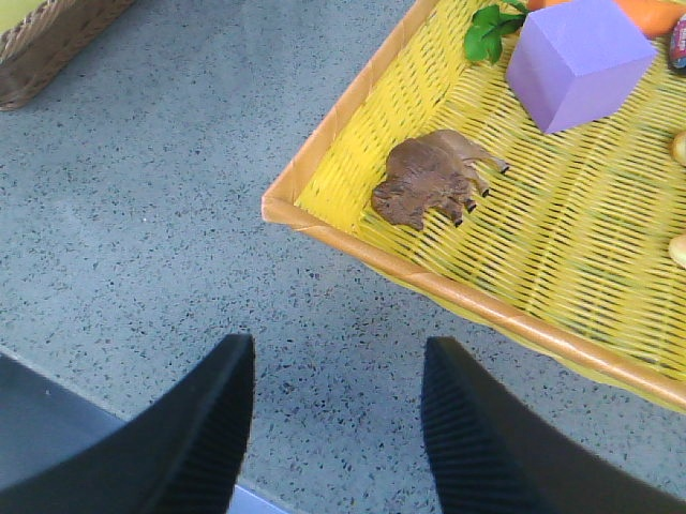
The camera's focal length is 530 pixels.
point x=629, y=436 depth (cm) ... 27.2
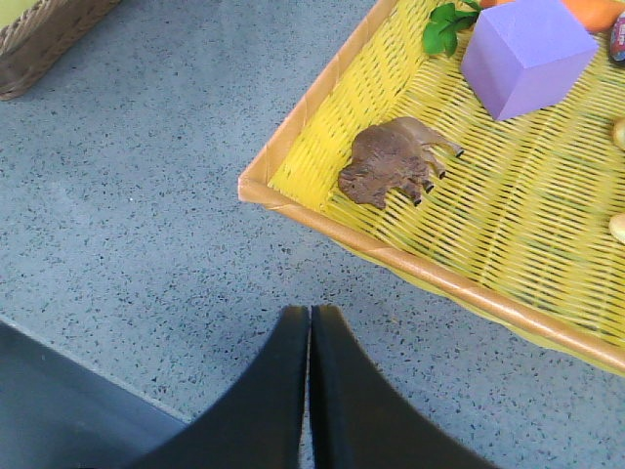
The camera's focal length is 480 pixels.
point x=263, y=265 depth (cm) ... 31.2
